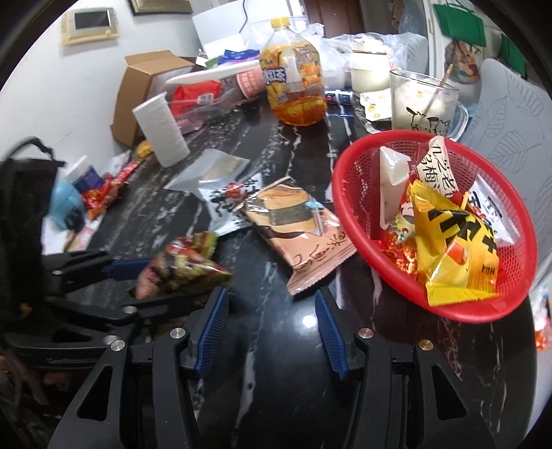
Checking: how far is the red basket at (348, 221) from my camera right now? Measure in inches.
Approximately 4.3 inches.
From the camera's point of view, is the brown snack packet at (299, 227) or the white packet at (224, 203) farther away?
The white packet.
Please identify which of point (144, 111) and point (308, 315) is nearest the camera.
Point (308, 315).
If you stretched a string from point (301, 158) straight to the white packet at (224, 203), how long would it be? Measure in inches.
Approximately 4.8 inches.
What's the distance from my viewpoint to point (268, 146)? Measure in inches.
Approximately 11.7 inches.
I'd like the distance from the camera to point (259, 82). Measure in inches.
Approximately 17.9 inches.
